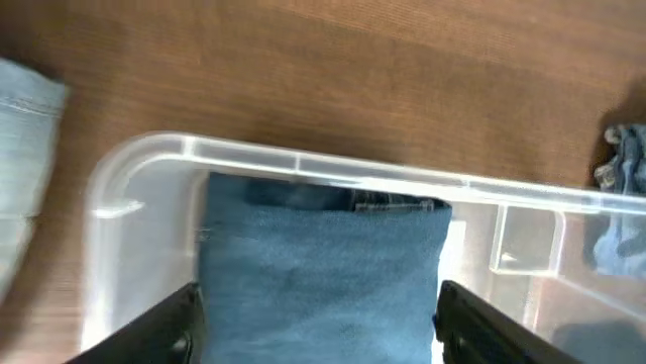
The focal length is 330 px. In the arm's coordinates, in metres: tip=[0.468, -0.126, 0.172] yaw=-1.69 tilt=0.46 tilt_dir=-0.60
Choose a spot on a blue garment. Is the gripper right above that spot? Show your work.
Blue garment: pixel (319, 253)
Spot straight below the gripper: (286, 231)
Error right in the image ≈ 0.020 m
Error up in the image ≈ -0.014 m
Image right, in the arm's axes = (cos(yaw), sin(yaw)) = (cos(-1.69), sin(-1.69)) = (-0.119, -0.993)
Image up, in the arm's axes = (-sin(yaw), cos(yaw)) = (0.993, -0.119)
Move = error right × image right + error up × image up = 0.020 × (-0.119, -0.993) + (-0.014) × (0.993, -0.119) = (-0.016, -0.018) m
New position = tip + move = (0.468, -0.126) + (-0.016, -0.018) = (0.452, -0.144) m
Length of the move = √((-0.016)² + (-0.018)²) = 0.024 m
Lined up (within 0.02 m)? 0.024 ≥ 0.02, so no
